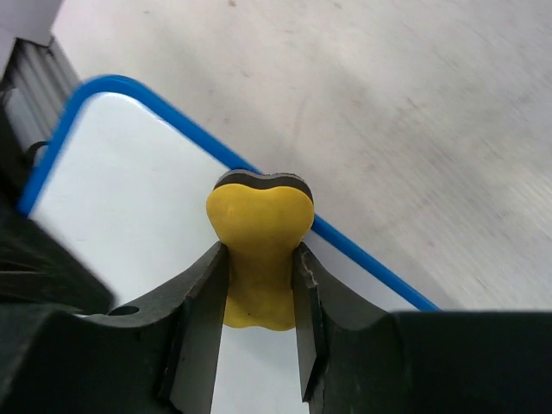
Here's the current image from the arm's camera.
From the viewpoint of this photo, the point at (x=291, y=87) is 27 centimetres away.
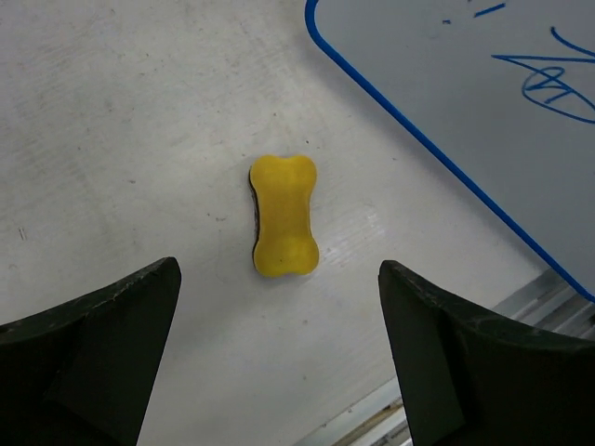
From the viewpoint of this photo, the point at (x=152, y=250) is 22 centimetres away.
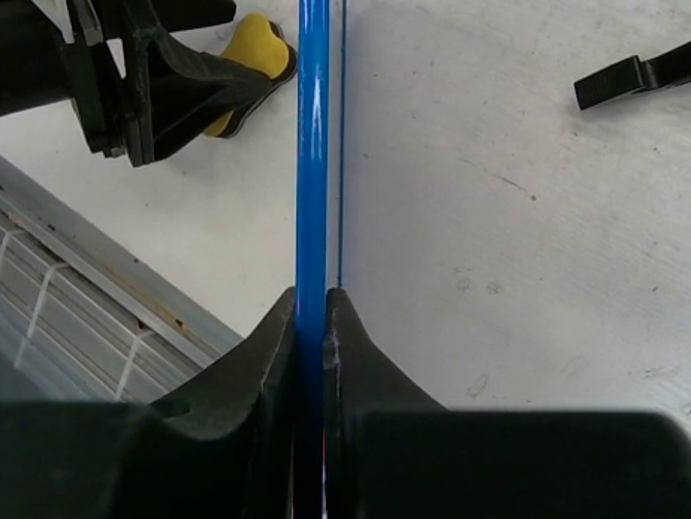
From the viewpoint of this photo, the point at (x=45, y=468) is 3 centimetres away.
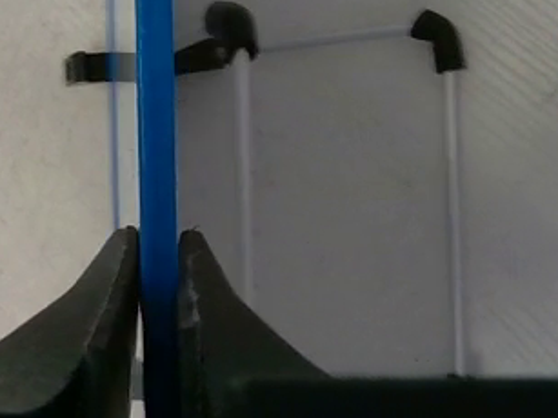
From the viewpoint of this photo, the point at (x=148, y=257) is 11 centimetres away.
